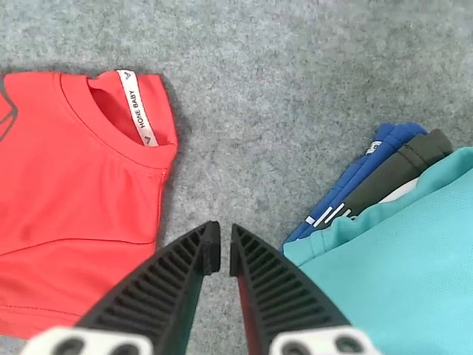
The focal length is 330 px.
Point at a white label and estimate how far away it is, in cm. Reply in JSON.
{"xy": [128, 79], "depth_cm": 22.8}
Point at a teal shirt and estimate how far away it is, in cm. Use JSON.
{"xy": [395, 266], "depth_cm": 18.7}
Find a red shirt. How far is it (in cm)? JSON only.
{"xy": [83, 179], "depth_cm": 23.5}
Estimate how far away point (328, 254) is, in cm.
19.9
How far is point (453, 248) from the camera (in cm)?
18.1
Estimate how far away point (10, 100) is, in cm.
22.6
